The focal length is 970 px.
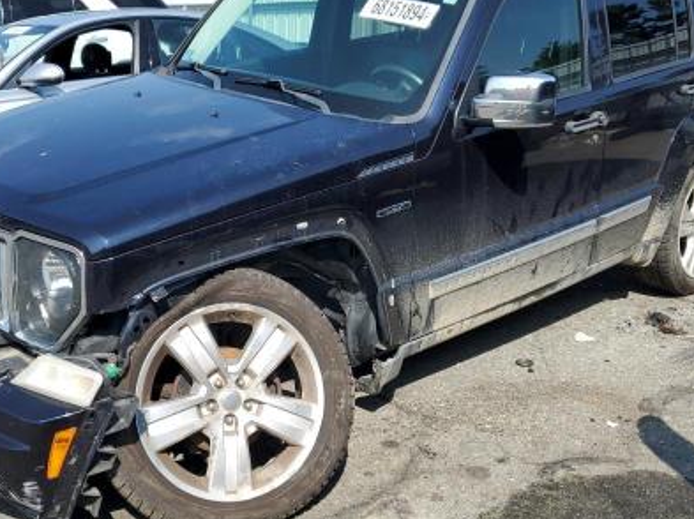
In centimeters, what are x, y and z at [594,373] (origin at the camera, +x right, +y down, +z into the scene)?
(122, 56, 489)

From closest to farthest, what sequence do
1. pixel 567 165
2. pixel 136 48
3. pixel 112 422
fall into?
pixel 112 422
pixel 567 165
pixel 136 48

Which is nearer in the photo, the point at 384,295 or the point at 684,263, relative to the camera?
the point at 384,295

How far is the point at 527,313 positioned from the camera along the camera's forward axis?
18.6 feet

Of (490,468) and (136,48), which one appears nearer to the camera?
(490,468)

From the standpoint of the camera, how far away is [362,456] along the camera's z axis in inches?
158

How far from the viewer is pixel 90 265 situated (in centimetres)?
291

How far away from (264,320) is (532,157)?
1.56m

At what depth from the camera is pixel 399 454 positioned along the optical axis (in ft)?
13.2

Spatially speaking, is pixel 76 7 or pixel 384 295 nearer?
pixel 384 295

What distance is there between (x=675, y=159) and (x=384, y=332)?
2223 mm

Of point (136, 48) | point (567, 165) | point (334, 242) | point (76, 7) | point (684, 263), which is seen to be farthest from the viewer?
point (76, 7)

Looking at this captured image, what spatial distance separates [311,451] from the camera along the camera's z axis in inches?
136

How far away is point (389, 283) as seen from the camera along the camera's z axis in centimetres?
379

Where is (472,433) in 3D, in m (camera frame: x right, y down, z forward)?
(0.54, 0.75, 4.23)

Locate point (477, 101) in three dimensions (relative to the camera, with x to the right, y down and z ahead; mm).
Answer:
(515, -625, 3835)

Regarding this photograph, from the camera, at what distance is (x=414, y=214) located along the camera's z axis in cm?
380

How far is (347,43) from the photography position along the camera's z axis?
4231 mm

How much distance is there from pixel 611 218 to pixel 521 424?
1.18m

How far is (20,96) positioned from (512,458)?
4.55 metres

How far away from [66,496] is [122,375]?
0.40m

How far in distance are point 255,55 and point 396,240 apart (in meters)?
1.29

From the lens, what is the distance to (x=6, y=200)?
319 centimetres
